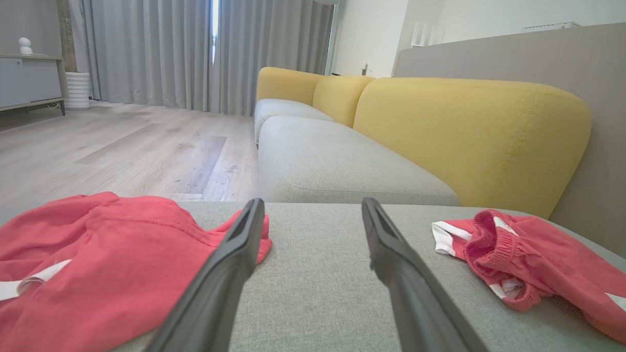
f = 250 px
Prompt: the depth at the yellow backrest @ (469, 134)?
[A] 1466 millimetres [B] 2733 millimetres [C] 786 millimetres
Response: C

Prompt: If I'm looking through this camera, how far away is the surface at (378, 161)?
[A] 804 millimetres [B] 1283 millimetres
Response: A

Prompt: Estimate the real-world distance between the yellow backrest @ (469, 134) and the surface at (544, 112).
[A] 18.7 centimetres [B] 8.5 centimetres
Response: A

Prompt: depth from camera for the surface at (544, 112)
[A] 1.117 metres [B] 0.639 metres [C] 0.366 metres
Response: B

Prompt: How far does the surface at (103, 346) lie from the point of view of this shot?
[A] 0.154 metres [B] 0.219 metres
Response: A

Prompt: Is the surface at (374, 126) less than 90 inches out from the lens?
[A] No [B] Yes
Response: B

